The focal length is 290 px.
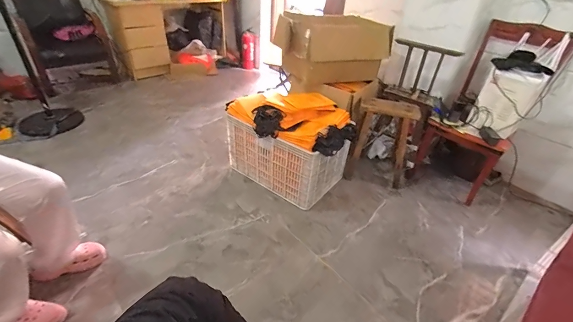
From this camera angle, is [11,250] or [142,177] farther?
[142,177]

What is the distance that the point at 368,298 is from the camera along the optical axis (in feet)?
3.958

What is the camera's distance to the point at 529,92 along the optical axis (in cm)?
137.1

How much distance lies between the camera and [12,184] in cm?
91.1

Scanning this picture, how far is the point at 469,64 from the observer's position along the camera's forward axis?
1659 millimetres

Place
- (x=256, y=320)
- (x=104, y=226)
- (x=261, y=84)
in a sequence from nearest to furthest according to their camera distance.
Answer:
(x=256, y=320)
(x=104, y=226)
(x=261, y=84)

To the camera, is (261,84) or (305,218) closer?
(305,218)

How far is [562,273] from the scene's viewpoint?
2.159 feet

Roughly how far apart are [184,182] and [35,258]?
72.8 centimetres

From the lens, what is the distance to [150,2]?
2387 millimetres

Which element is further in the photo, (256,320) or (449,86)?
(449,86)

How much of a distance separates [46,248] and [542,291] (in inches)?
60.65

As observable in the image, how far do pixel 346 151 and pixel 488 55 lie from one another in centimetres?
91.8

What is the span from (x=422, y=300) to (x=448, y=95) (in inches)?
46.71

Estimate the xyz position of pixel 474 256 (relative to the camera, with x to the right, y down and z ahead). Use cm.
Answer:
(87.1, 44.4, 136.3)

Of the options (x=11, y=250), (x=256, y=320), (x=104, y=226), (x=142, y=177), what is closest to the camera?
(x=11, y=250)

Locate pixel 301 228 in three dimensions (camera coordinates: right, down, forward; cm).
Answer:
(7.6, 33.9, 147.6)

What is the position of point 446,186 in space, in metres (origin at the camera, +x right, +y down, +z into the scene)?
(0.957, 0.153, 1.755)

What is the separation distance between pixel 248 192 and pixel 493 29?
1567 millimetres

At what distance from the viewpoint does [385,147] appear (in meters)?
1.926

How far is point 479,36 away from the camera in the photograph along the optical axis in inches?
62.01

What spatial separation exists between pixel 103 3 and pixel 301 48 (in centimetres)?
178.8

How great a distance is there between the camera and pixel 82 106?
213.1 cm
